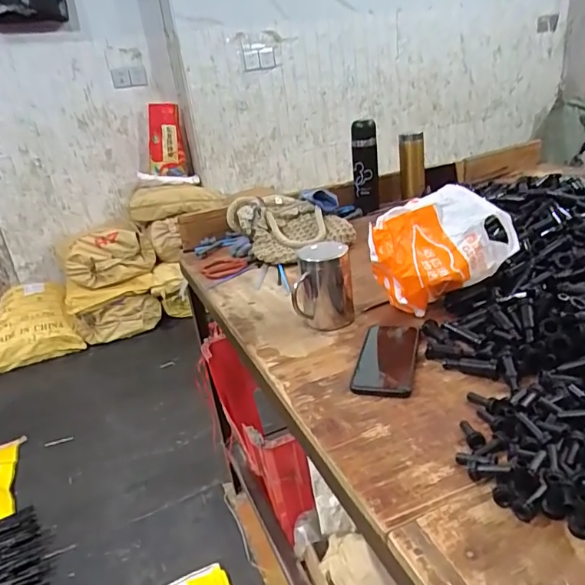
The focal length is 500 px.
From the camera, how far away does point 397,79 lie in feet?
8.64

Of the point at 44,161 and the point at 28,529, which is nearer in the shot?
the point at 28,529

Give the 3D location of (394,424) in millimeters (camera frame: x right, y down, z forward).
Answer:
(113, 146, 547)

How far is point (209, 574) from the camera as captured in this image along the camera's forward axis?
1186 mm

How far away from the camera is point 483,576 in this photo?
0.38 m

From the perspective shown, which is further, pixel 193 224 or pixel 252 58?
pixel 252 58

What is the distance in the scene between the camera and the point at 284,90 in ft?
8.43

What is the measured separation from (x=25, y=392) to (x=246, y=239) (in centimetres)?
147.6

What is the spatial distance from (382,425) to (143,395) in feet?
5.04

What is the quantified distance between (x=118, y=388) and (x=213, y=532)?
82.2 cm

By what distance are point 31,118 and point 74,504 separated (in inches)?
71.69

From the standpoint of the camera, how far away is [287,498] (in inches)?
43.72

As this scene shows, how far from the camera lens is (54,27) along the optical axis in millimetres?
2032

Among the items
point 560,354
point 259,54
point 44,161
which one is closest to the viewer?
point 560,354

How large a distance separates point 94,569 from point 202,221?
36.60 inches

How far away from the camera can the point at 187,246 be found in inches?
46.64

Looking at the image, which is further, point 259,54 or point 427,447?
point 259,54

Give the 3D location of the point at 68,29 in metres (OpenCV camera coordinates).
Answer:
(-0.912, -1.071, 2.018)

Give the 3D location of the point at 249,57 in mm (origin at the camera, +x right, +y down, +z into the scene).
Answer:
(-223, -1231, 2591)

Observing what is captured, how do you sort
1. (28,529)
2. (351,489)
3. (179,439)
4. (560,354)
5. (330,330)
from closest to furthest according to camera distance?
(351,489) → (560,354) → (330,330) → (28,529) → (179,439)

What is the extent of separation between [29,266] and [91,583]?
1.70 metres

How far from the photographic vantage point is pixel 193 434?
1.65 meters

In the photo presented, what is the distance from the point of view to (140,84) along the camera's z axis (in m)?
2.38
